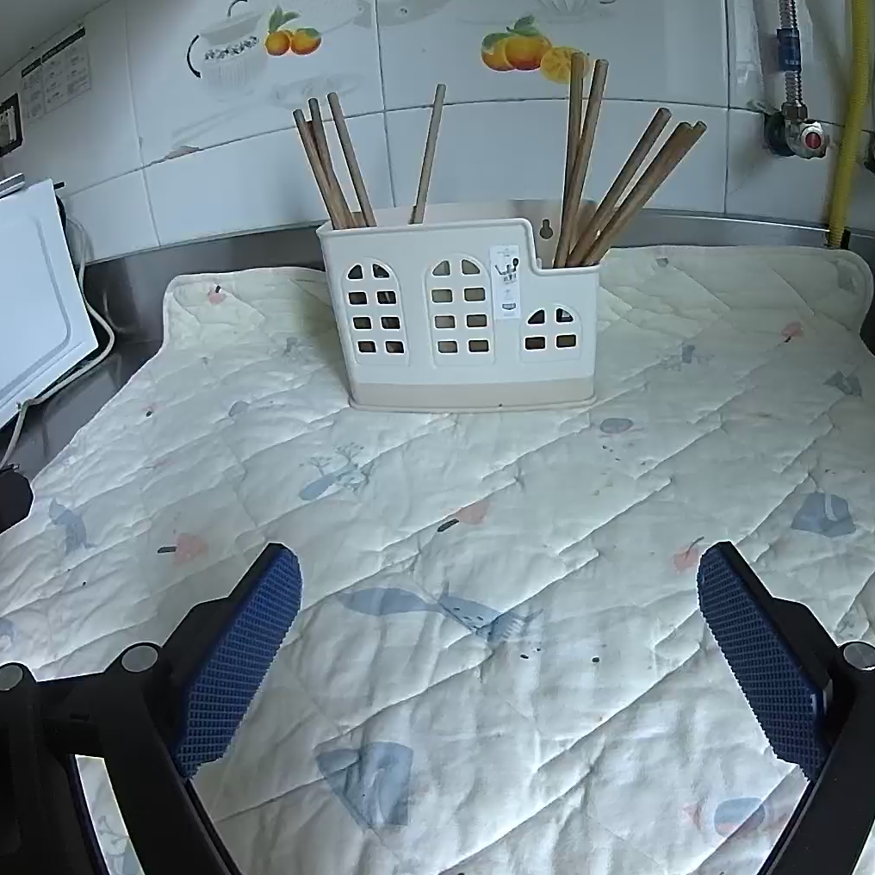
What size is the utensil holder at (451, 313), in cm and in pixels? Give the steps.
Actual span ≈ 18.7 cm
Edges: (334, 313), (597, 300)
Apparent span = √((597 − 334)² + (313 − 300)²) = 263 px
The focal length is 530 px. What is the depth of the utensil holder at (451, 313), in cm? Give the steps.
Distance from the camera = focal length × actual span / apparent span = 530 × 18.7 / 263 = 37.7 cm
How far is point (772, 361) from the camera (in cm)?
43.3
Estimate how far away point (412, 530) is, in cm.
29.3
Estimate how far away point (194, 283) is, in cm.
53.7
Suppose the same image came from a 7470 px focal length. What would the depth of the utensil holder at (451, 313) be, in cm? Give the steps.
Distance from the camera = focal length × actual span / apparent span = 7470 × 18.7 / 263 = 531.1 cm
